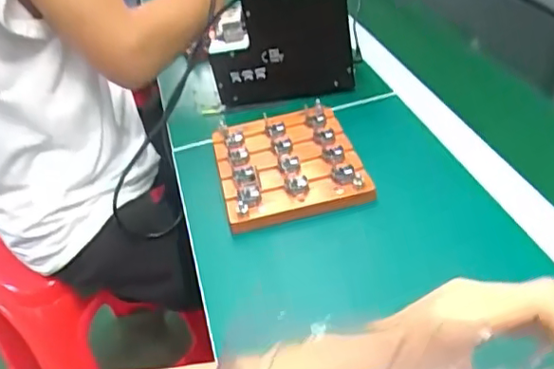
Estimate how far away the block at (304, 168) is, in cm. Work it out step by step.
Edges: (221, 189), (359, 155)
Physical size ≈ 16.0 cm
Apparent size = √((359 − 221)² + (189 − 155)²) = 142 px
Focal length ≈ 580 px
Distance from the camera = focal length × physical size ÷ apparent size = 580 × 16.0 ÷ 142 = 65.4 cm
